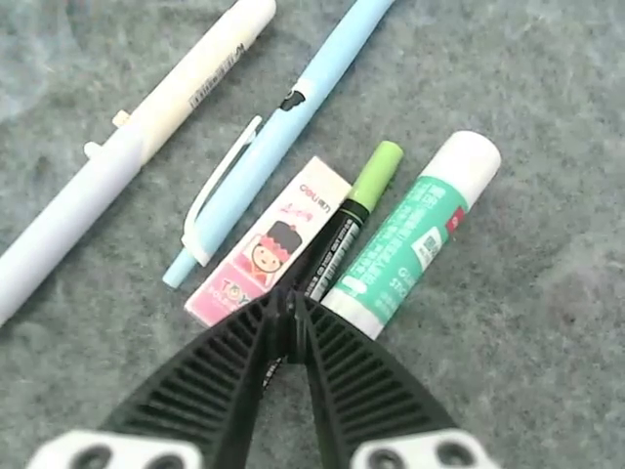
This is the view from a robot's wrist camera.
By my estimate, the slim black green-capped marker at (x=337, y=239) is 139 millimeters from the camera.
The range from the camera to the spot at (x=106, y=334) is 131 millimeters.
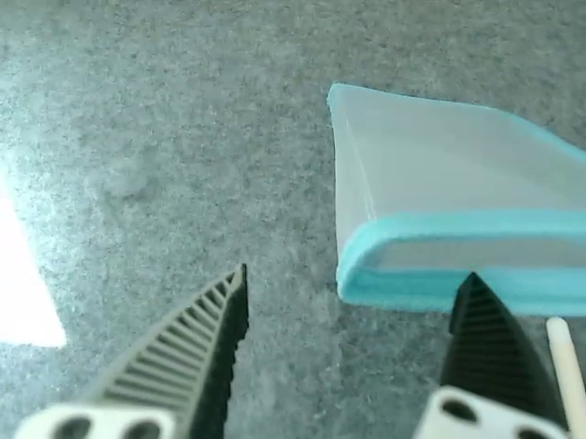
By my estimate, the spot at (x=78, y=341) is 248 millimeters from the camera.
The range from the camera to the spot at (x=85, y=360) is 245 millimeters.
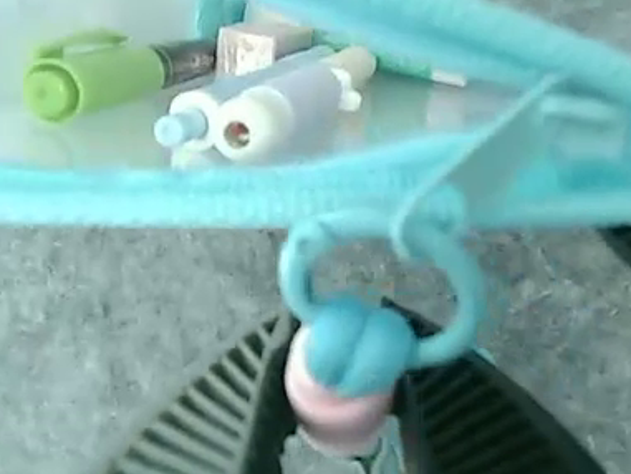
By my estimate, the blue-and-pink bead at (x=348, y=348) is 106 millimeters from the camera.
The range from the camera to the spot at (x=131, y=266) is 220 millimeters.
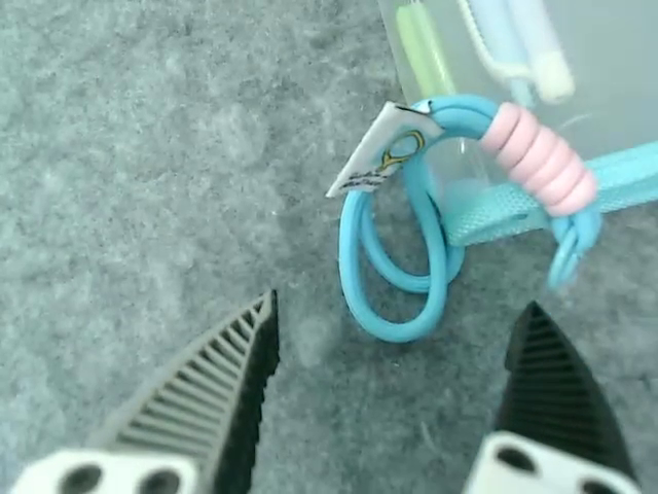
By my estimate, the spot at (x=175, y=57) is 171 millimeters from the camera.
The range from the camera to the spot at (x=562, y=107) is 156 millimeters.
